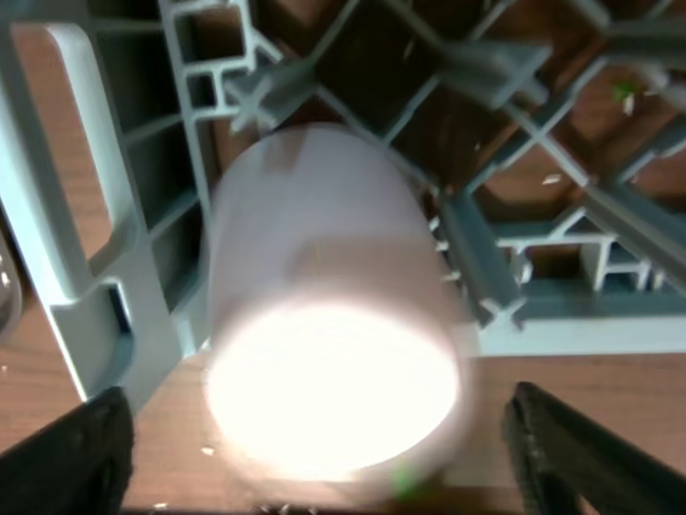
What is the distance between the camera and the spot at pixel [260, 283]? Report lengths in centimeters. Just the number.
10.5
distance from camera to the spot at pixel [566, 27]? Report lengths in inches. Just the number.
6.5
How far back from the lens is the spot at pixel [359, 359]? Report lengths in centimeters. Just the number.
10.4
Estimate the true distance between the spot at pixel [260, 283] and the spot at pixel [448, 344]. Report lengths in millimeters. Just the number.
44
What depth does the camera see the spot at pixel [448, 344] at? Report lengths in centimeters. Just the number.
10.6
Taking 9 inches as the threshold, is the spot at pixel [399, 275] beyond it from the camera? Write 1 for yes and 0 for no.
0
